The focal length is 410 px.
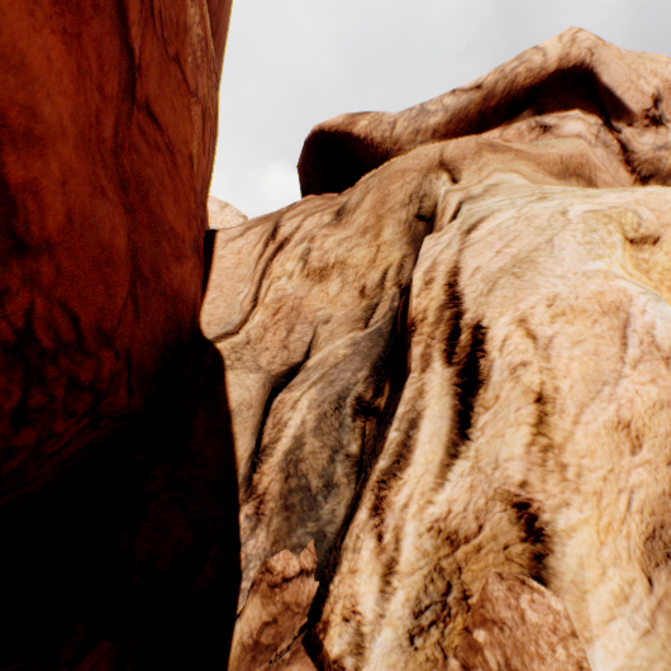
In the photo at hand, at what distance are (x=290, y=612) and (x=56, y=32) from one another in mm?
4658

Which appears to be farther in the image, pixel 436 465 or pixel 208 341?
pixel 208 341

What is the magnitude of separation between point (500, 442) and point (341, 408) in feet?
6.91

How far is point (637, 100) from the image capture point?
26.6 ft

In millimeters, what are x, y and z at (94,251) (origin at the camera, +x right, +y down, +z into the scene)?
(-1924, -668, 3202)

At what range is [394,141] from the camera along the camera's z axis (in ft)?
29.8

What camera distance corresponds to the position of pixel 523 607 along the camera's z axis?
2.54 meters

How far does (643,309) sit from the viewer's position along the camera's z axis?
3.44m

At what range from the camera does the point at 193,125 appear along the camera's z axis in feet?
17.1

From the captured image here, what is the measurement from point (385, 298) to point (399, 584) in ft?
12.7

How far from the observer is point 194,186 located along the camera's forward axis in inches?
212

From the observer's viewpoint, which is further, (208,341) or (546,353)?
(208,341)

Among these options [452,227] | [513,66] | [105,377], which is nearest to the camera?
[105,377]

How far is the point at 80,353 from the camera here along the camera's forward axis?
3.47 m

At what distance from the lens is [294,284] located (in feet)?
20.9

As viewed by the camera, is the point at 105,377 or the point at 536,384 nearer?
the point at 536,384

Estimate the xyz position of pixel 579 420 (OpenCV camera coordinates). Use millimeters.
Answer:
(1677, 592, 2817)

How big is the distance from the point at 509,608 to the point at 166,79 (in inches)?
229

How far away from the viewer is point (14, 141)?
2.30m

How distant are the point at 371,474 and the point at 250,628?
6.68 feet

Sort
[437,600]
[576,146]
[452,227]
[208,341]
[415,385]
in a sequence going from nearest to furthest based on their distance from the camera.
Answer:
1. [437,600]
2. [415,385]
3. [452,227]
4. [208,341]
5. [576,146]

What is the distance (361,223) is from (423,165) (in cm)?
147

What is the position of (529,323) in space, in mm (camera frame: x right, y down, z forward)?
(1472, -88, 3111)
